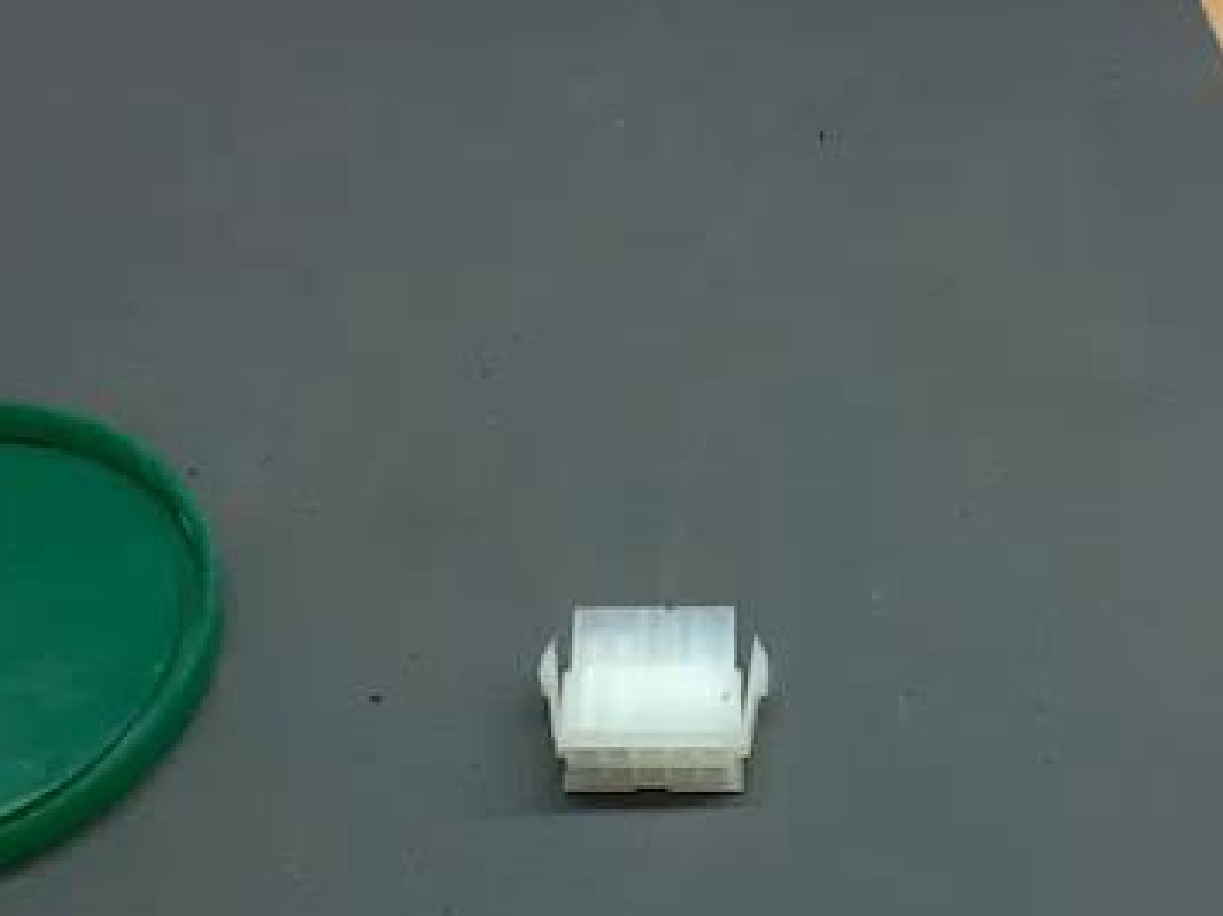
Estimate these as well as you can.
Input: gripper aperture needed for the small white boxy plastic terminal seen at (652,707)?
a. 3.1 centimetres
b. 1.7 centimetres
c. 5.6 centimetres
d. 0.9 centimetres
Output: a. 3.1 centimetres
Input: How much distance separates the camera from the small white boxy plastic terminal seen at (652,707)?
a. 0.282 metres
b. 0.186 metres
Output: a. 0.282 metres
